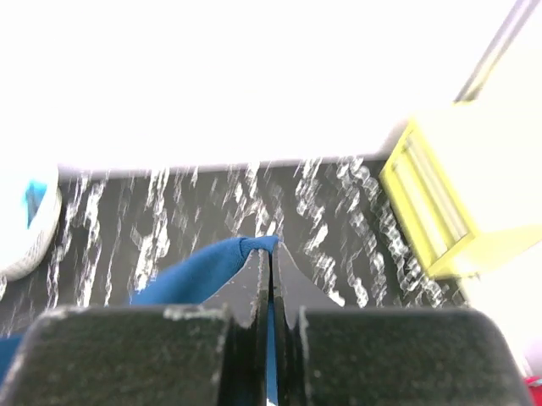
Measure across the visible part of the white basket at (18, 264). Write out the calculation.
True size ≈ 18.0 cm
Opposite edges: (8, 280), (59, 191)
Size in the image = sqrt((59 - 8)^2 + (280 - 191)^2) = 103 px
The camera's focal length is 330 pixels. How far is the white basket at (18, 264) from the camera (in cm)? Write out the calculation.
Depth = focal length * true size / size in the image = 330 * 18.0 / 103 = 57.7 cm
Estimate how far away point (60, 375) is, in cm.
3.0
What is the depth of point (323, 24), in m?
0.536
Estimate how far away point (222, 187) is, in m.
0.754
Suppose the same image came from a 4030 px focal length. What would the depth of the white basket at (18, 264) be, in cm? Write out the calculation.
Depth = focal length * true size / size in the image = 4030 * 18.0 / 103 = 704.3 cm
